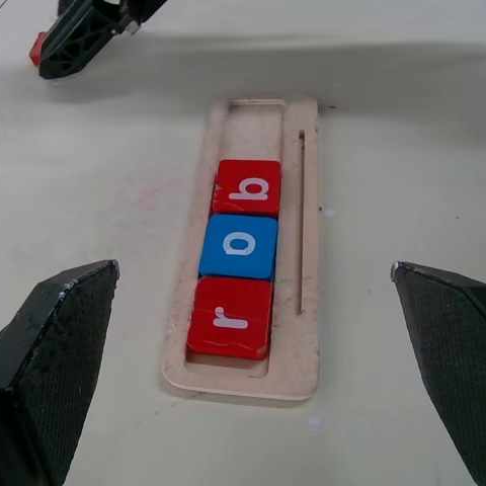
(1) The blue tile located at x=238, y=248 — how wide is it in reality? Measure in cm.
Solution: 3.1 centimeters
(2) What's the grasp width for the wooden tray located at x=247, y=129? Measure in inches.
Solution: 2.3 inches
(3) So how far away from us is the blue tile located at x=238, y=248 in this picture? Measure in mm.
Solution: 172 millimeters
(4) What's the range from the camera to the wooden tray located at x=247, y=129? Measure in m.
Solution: 0.220 meters
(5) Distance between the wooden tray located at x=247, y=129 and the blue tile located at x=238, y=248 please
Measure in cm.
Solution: 8.1 centimeters
